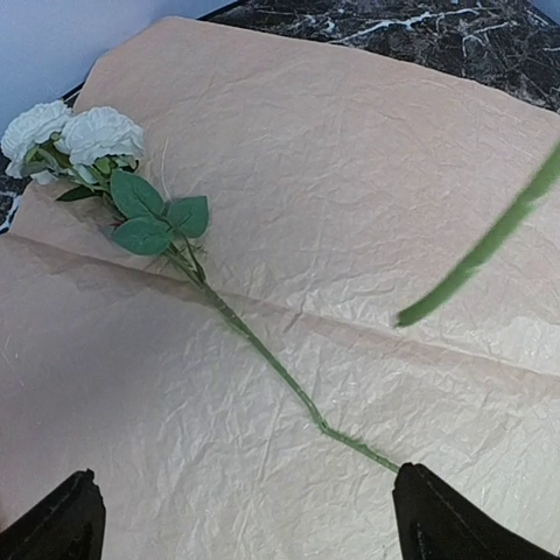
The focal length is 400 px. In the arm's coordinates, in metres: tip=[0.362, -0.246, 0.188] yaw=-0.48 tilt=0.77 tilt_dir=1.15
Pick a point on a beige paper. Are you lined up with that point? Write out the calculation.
Beige paper: pixel (350, 168)
Where the gripper would land, going straight down: (264, 449)
Offset right in the picture ≈ 0.079 m
Offset up in the picture ≈ 0.215 m
Picture right, in the arm's axes = (cos(yaw), sin(yaw)) = (cos(-0.48), sin(-0.48)) = (0.887, -0.462)
Picture up, in the arm's axes = (-sin(yaw), cos(yaw)) = (0.462, 0.887)
Move = offset right * picture right + offset up * picture up = 0.079 * (0.887, -0.462) + 0.215 * (0.462, 0.887) = (0.169, 0.154) m
Goal = tip + move = (0.362, -0.246) + (0.169, 0.154) = (0.531, -0.092) m
Length of the move = sqrt(0.169^2 + 0.154^2) = 0.229 m
Lined up (within 0.02 m)? 0.229 >= 0.02, so no
